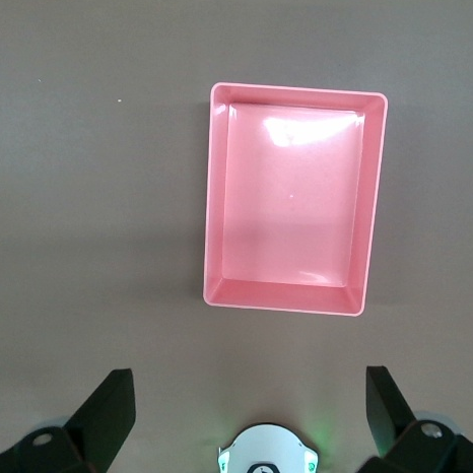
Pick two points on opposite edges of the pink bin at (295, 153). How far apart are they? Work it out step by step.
Real size ≈ 24.5 cm
Opposite edges: (208, 193), (374, 204)
Size in pixels = √((374 - 208)² + (204 - 193)²) = 166 px
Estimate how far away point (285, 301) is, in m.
0.612
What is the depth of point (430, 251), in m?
0.664
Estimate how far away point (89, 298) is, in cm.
70.2
